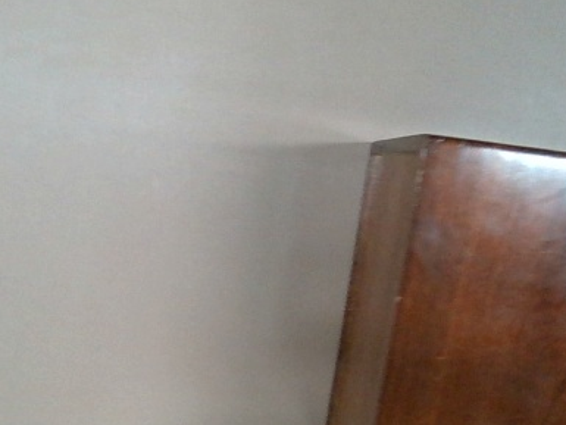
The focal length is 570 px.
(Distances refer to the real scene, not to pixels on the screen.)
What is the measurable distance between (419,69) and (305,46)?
11.7 cm

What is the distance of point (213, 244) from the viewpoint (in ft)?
1.974

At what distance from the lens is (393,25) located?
1.925 ft

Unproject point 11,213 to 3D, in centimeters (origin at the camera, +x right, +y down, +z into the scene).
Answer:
(-29.2, 0.1, 59.3)

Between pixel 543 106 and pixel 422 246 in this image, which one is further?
pixel 543 106

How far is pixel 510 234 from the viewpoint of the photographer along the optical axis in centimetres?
39.6

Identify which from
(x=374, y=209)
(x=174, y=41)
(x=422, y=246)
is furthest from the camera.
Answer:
(x=174, y=41)

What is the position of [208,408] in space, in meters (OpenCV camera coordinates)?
(-0.084, 0.218, 0.617)

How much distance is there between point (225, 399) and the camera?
0.617 m

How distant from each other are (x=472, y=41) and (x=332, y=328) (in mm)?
322

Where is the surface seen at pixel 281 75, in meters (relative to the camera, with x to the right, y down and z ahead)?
(-0.003, -0.137, 0.588)

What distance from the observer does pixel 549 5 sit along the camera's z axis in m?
0.590

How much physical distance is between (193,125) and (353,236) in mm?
202

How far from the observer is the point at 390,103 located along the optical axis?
0.593m

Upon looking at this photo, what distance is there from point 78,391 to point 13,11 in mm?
410

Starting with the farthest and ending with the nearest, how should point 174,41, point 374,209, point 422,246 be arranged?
point 174,41 > point 374,209 > point 422,246

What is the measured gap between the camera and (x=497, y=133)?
23.59 inches

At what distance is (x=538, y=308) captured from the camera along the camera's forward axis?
1.314ft

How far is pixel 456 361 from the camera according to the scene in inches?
15.85

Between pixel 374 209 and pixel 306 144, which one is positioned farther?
pixel 306 144

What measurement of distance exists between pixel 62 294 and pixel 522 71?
0.530 meters

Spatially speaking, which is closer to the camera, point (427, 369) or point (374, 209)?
point (427, 369)

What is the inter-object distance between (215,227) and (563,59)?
38.5 centimetres
